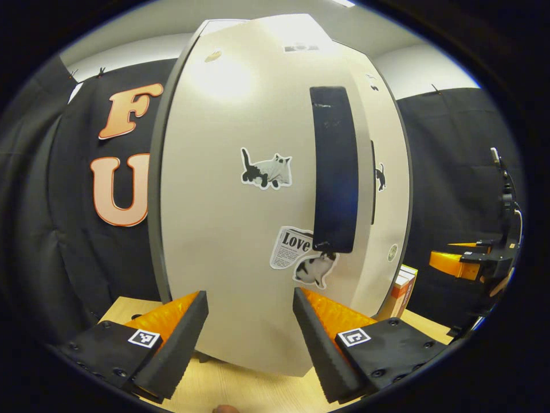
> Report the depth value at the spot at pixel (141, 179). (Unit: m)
0.480 m from the camera.
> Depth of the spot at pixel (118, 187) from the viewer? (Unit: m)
About 0.452 m.
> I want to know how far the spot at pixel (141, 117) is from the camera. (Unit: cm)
Depth: 46.6 cm.
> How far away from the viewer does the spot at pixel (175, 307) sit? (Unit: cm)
Maybe 9.4 cm.
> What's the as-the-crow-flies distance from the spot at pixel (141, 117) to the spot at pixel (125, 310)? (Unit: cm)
About 80.7 cm apart.
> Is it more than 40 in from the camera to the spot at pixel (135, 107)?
no
